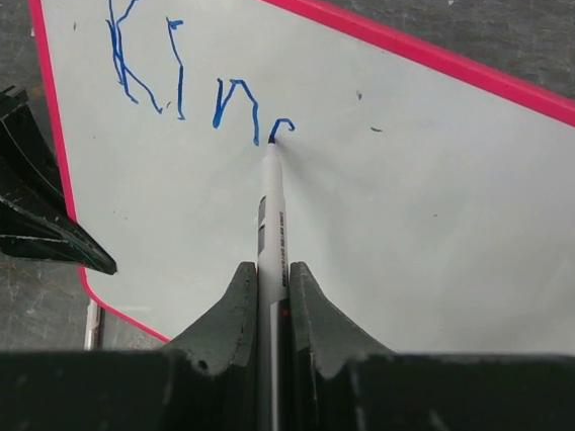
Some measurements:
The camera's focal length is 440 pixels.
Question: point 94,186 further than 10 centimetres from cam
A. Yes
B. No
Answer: A.

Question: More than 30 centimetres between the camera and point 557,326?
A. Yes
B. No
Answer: B.

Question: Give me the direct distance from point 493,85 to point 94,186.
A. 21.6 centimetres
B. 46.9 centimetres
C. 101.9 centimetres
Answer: A.

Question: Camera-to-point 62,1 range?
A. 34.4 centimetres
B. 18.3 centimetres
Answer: B.

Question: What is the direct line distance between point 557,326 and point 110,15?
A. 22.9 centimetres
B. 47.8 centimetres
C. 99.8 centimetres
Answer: A.

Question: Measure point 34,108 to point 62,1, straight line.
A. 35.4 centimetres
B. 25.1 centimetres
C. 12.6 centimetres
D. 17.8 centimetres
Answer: B.

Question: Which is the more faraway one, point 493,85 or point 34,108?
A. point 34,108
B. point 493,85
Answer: A.

